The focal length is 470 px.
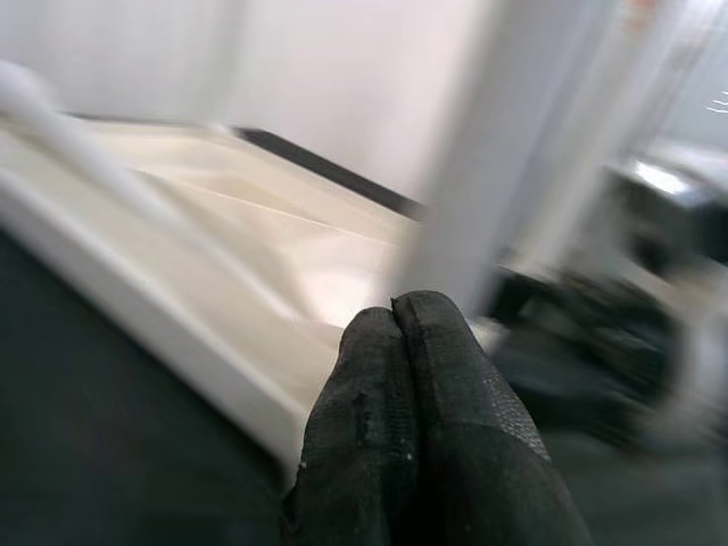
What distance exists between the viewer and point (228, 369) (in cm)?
22.0

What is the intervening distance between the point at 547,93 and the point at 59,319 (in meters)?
0.26

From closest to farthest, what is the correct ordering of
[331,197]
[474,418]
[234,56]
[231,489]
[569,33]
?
[474,418] < [569,33] < [231,489] < [331,197] < [234,56]

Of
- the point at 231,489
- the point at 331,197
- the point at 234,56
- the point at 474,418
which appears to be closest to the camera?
the point at 474,418

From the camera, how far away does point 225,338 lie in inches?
9.13

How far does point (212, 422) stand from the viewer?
0.708ft

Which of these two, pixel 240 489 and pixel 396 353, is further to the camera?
pixel 240 489

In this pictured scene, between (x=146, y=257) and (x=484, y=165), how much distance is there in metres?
0.21

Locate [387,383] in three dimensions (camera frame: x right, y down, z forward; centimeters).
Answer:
(0.3, 1.6, 6.6)

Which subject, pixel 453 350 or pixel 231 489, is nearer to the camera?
pixel 453 350

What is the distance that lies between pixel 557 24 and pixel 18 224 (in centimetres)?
32.2

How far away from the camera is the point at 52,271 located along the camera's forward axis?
0.28 metres

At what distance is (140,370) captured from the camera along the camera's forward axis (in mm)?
231

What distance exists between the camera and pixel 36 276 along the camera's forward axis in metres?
0.27

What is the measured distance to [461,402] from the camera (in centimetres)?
6.2

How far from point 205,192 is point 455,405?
0.37 metres

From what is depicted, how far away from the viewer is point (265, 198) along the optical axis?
0.42m

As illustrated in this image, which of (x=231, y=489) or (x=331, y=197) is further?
(x=331, y=197)

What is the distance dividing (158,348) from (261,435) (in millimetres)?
75

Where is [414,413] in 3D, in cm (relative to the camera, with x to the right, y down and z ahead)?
(0.6, 1.9, 6.4)

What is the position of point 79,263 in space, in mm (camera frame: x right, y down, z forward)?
(-168, -5, 269)

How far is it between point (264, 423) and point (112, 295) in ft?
0.39

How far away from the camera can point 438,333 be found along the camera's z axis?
0.07 metres
